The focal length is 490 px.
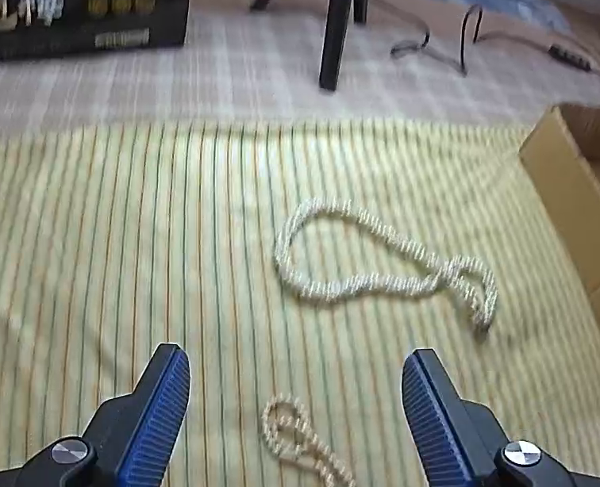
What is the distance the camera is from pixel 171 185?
0.998 feet

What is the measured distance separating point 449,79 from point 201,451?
40.6 cm

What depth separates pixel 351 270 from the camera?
0.982ft

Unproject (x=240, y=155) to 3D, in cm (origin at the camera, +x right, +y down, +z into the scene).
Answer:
(-4.1, -6.1, 33.3)

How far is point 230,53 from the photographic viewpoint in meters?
0.402

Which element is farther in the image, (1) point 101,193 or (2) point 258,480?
(1) point 101,193

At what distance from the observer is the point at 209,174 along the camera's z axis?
316 mm

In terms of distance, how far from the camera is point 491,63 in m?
0.500

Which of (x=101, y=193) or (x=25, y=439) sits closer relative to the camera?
(x=25, y=439)

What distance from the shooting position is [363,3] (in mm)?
455

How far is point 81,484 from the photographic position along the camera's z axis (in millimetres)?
69

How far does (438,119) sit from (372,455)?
289mm

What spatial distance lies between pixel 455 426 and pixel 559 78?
58.1 cm

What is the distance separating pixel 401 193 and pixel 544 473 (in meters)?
0.287

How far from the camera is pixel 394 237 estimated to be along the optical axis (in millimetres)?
319

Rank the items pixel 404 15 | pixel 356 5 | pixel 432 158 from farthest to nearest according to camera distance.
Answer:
pixel 404 15
pixel 356 5
pixel 432 158

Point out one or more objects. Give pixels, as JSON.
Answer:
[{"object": "thin pearl necklace", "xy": [326, 462]}, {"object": "thicker twisted pearl rope", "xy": [378, 265]}, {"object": "open cardboard box", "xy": [593, 178]}]

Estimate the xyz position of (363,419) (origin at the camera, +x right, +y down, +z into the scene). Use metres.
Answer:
(0.034, 0.094, 0.247)
